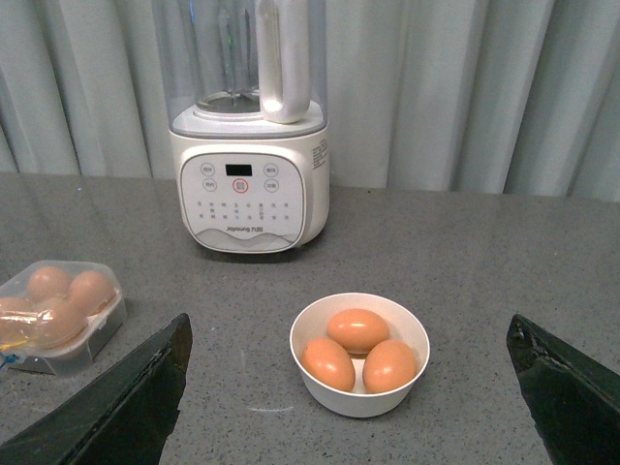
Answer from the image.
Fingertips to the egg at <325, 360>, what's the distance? The egg at <325, 360> sits 0.227 metres from the gripper's fingertips.
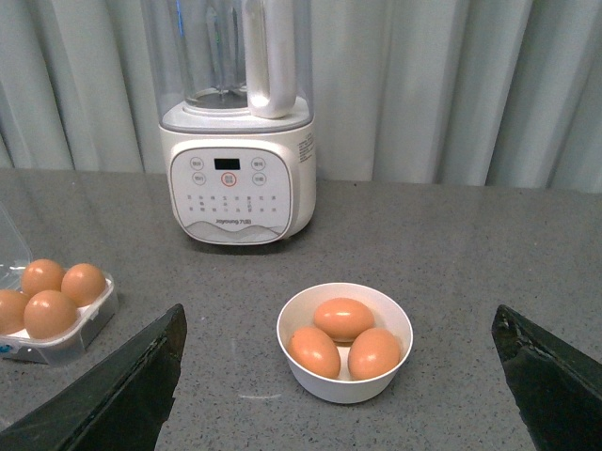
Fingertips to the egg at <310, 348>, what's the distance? The egg at <310, 348> sits 0.226 metres from the gripper's fingertips.
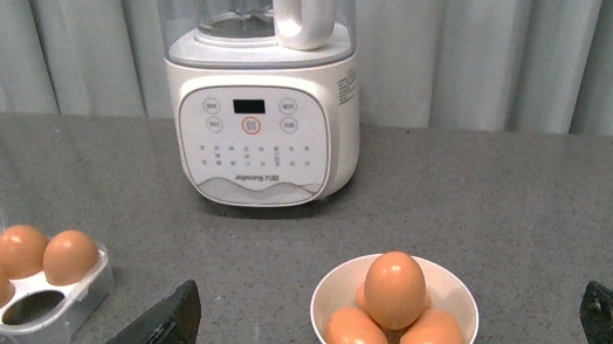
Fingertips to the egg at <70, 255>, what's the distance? The egg at <70, 255> sits 0.361 metres from the gripper's fingertips.
